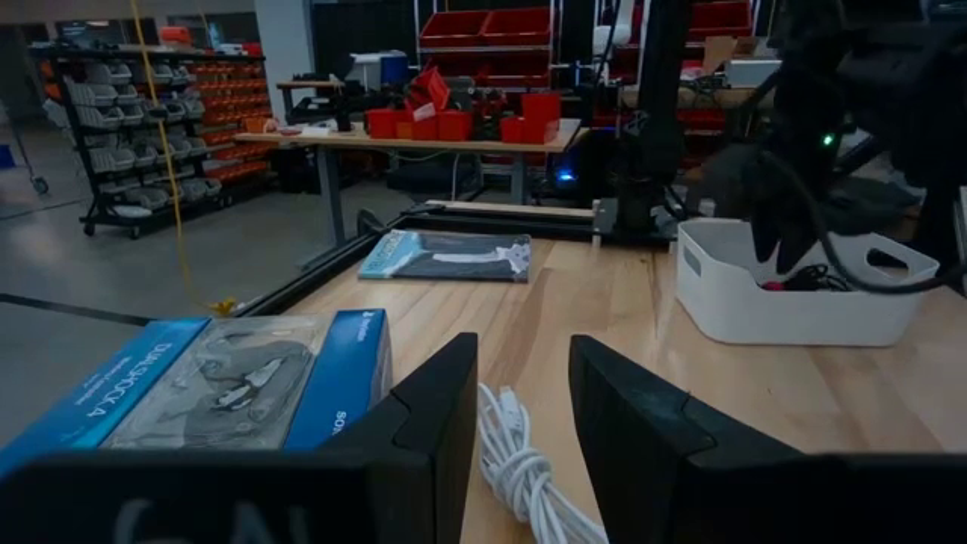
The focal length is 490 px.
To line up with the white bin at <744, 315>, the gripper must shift right.
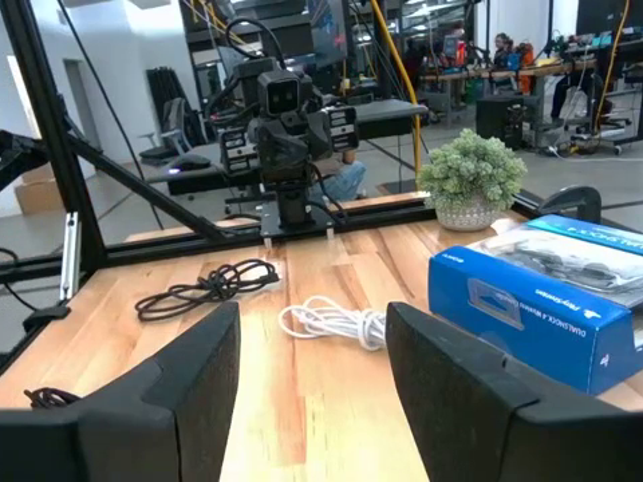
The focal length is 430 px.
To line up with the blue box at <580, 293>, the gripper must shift right.
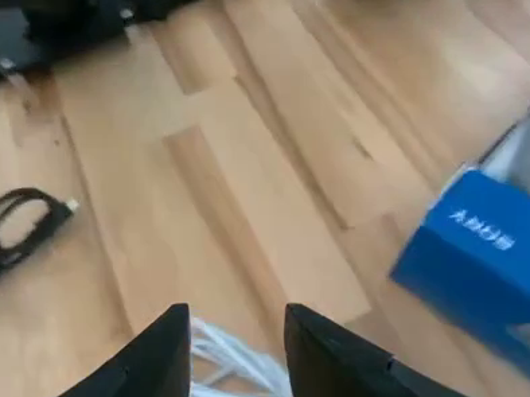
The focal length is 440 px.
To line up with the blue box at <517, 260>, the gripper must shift right.
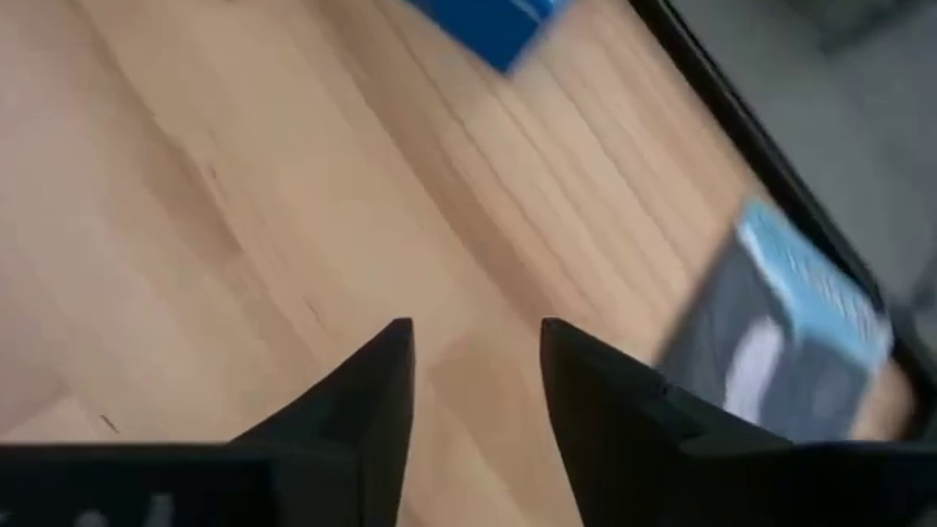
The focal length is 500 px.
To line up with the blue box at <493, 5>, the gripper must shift right.
